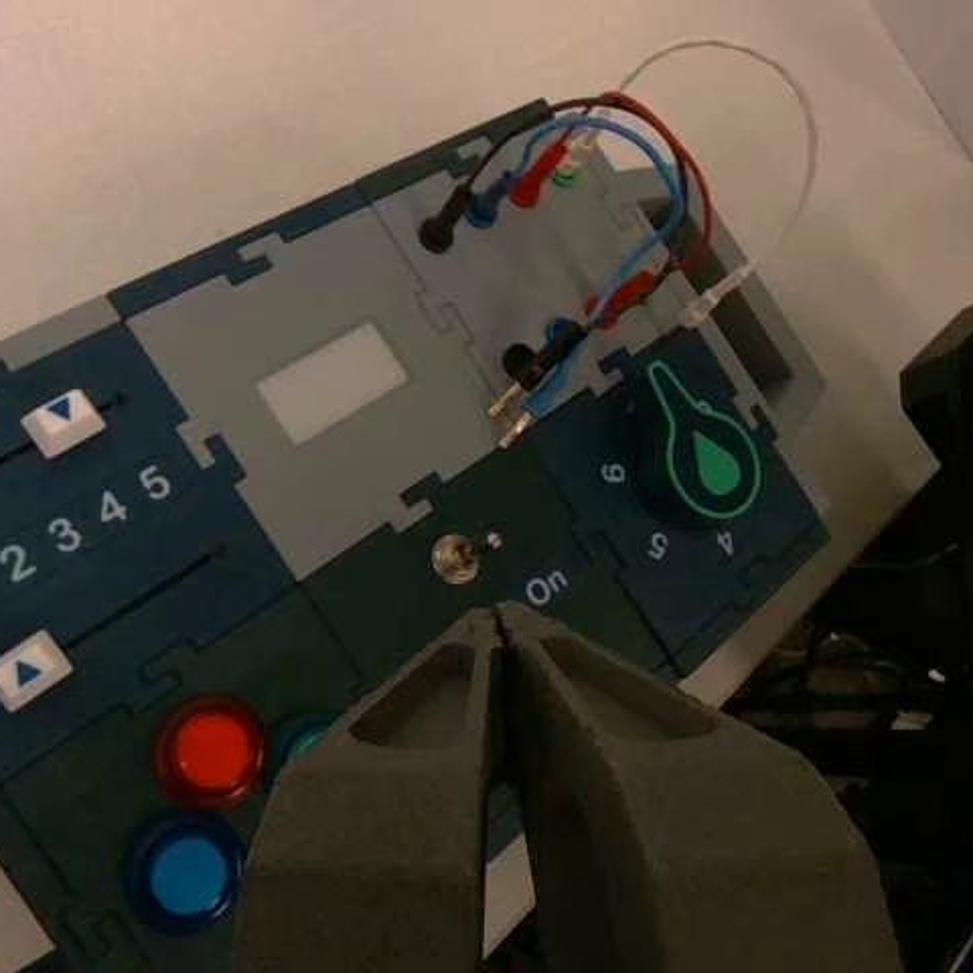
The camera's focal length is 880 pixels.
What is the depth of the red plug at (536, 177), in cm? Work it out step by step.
True size: about 3.0 cm
Edges: (515, 206), (565, 140)
Size in the image = sqrt((565 - 515)^2 + (206 - 140)^2) = 83 px
Distance = focal length * true size / size in the image = 880 * 3.0 / 83 = 31.8 cm
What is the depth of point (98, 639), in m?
0.249
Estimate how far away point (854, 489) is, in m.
0.491
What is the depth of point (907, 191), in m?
0.569
